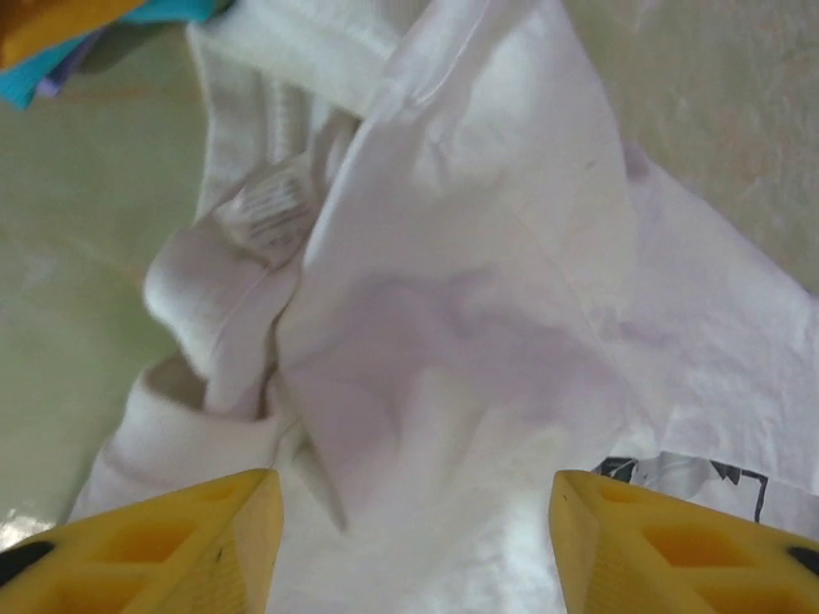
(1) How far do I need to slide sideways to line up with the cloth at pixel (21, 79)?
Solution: Left by 87 mm.
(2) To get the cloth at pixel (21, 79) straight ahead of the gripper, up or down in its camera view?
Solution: Up.
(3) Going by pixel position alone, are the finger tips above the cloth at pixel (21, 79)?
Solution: No.
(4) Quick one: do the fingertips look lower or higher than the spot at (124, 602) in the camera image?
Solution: Higher.
